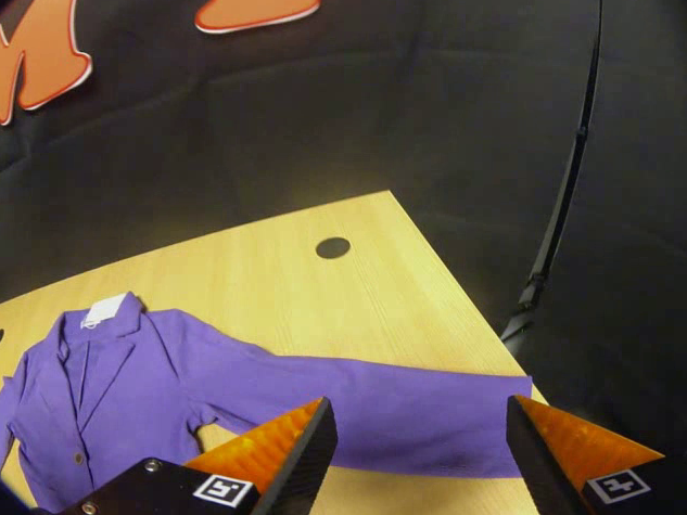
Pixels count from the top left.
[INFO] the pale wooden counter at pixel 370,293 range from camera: 0.467 m
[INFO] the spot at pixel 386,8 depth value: 0.370 m
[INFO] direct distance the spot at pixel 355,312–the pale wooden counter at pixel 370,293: 0.042 m
